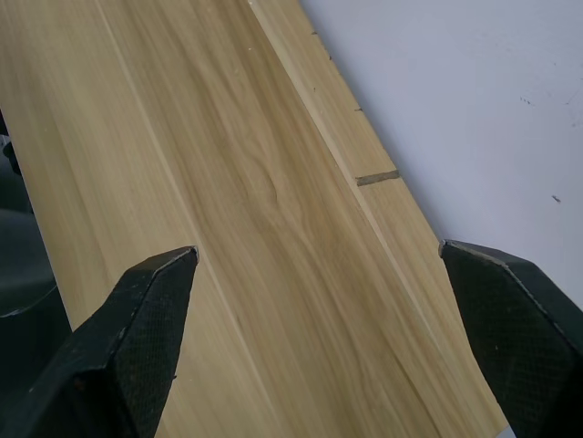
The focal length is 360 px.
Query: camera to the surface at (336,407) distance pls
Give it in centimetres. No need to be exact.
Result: 26 centimeters
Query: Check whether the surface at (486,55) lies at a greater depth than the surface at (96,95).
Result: no
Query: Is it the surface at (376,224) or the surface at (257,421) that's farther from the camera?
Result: the surface at (376,224)
